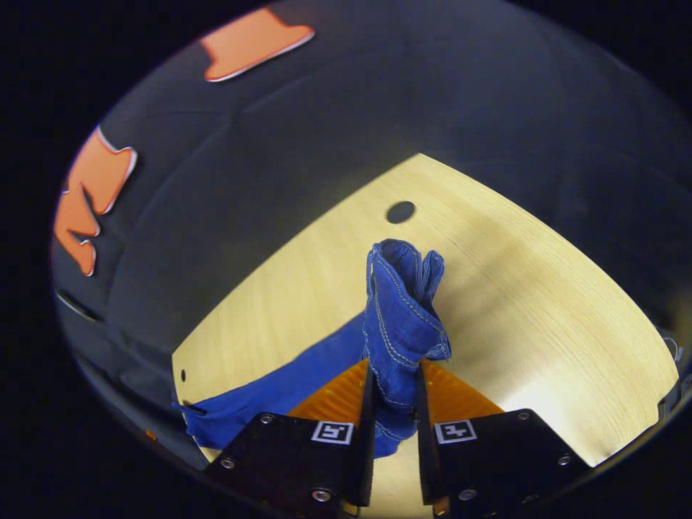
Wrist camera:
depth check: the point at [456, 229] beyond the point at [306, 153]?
Nope
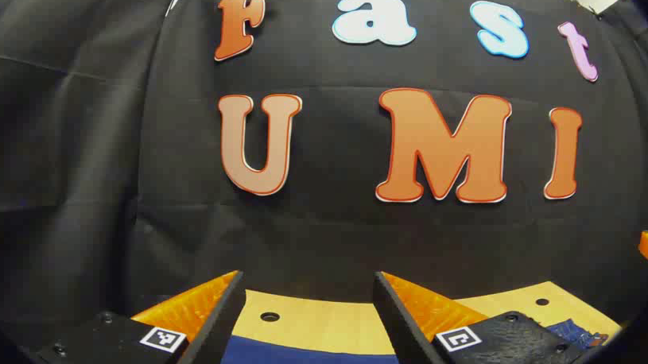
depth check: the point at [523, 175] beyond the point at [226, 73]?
Nope
